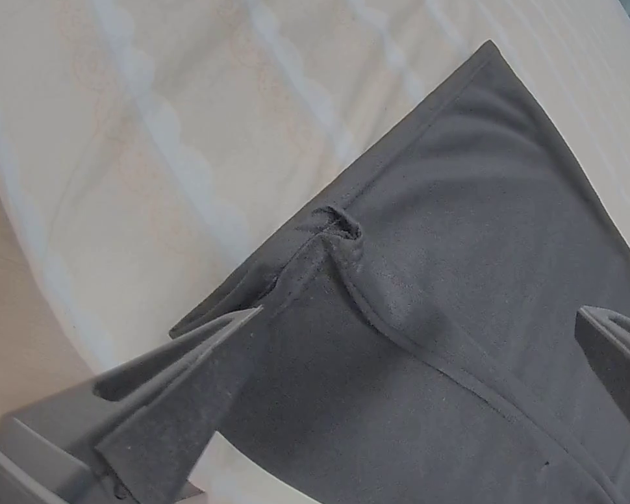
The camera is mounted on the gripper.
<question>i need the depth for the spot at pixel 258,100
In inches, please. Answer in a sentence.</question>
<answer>The camera is separated from the spot at pixel 258,100 by 6.6 inches.</answer>
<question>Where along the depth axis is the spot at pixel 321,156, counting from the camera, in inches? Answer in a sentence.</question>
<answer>The spot at pixel 321,156 appears at a camera distance of 7.0 inches.</answer>
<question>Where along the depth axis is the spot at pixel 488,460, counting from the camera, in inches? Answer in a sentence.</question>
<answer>The distance from the camera to the spot at pixel 488,460 is 7.2 inches.</answer>
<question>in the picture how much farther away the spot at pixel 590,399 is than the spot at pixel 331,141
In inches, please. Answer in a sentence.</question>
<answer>The depth of the spot at pixel 590,399 minus the depth of the spot at pixel 331,141 comes out to 2.0 inches.</answer>
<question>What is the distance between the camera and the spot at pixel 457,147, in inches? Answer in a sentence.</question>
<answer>The scene depth at the spot at pixel 457,147 is 8.1 inches.</answer>
